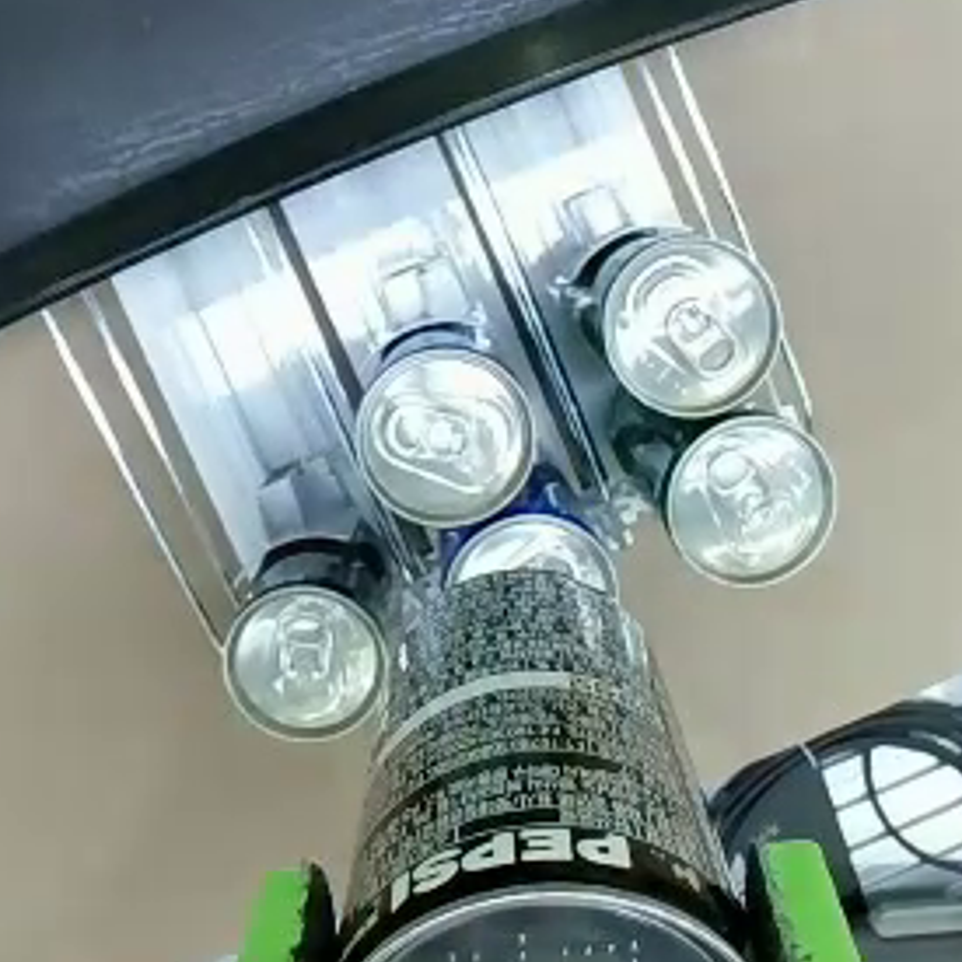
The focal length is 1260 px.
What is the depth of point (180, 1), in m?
0.427
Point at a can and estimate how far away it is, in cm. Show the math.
Pixel: (442, 421)
Edges: (377, 496), (506, 368)
Span in pixels = √((506 - 377)² + (496 - 368)²) = 182 px
True span ≈ 5.2 cm
Depth = focal length · true span / span in pixels = 1260 · 5.2 / 182 = 36.0 cm
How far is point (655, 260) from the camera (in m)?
0.346
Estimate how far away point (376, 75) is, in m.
0.443
